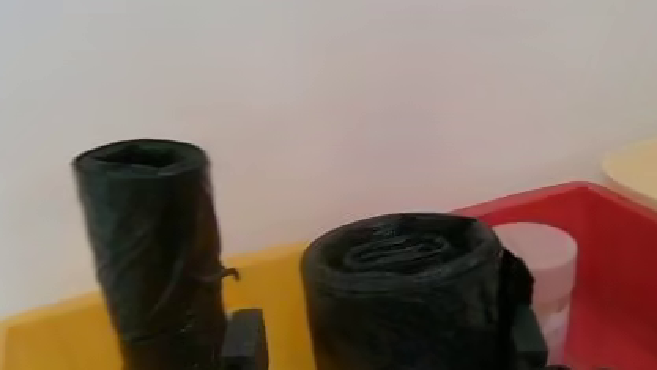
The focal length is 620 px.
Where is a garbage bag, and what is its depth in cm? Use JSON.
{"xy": [147, 200], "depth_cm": 21.3}
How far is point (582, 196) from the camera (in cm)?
40.9
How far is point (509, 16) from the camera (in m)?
0.433
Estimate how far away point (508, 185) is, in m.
0.502
